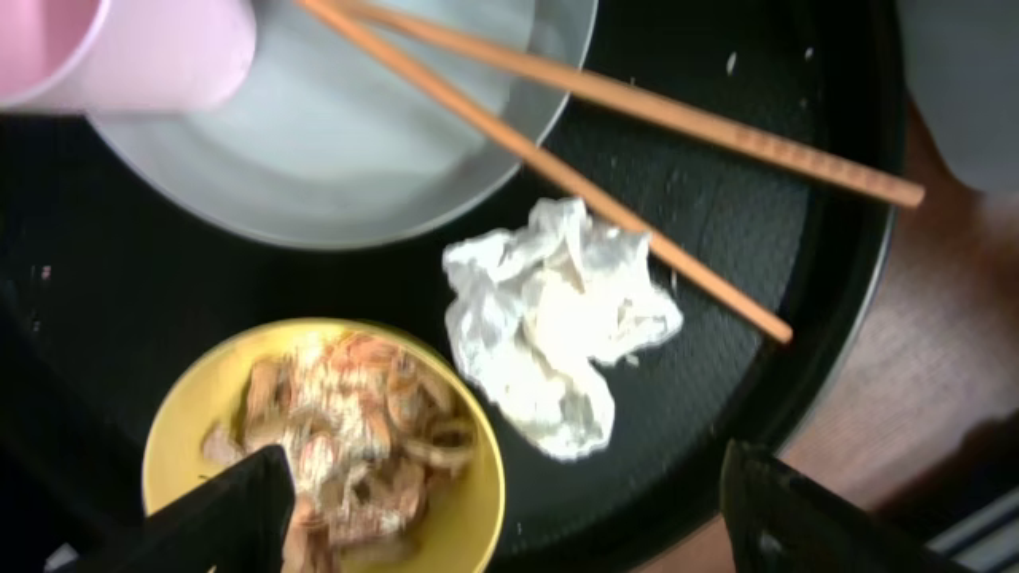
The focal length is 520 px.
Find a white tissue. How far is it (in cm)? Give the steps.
Position in the image: (561, 304)
Endpoints: (517, 231), (613, 419)
Apparent size = √((613 − 517)² + (419 − 231)²) = 211 px
True size ≈ 7.8 cm
Depth = focal length × true size ÷ apparent size = 520 × 7.8 ÷ 211 = 19.2 cm
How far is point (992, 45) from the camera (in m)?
0.16
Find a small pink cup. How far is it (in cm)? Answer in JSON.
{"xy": [97, 54], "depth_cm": 11.4}
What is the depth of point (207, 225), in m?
0.20
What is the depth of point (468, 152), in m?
0.20
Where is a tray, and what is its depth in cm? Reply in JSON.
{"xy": [132, 285], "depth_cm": 20.8}
